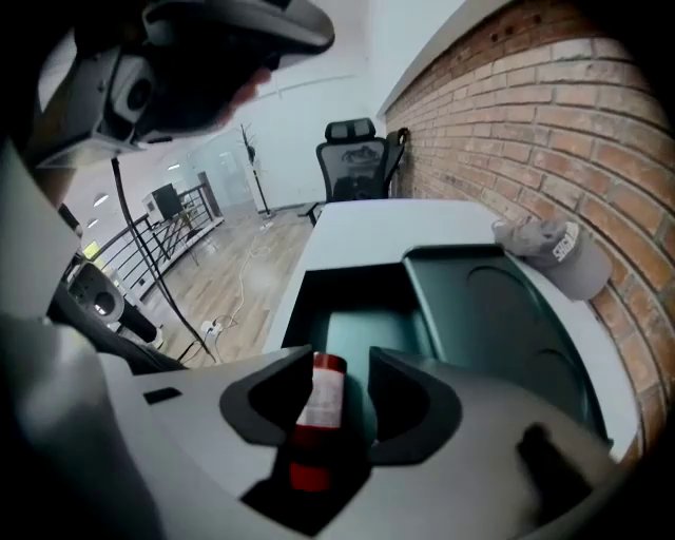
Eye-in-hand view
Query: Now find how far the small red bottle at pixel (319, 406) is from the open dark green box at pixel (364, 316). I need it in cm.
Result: approx. 11.6 centimetres
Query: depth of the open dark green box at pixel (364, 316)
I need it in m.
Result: approx. 0.198 metres
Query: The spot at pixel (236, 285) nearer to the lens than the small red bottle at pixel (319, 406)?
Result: no
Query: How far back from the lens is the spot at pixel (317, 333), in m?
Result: approx. 0.189 metres
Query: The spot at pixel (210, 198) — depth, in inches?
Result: approx. 116.5 inches
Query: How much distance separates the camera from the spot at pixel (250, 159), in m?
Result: approx. 2.358 metres
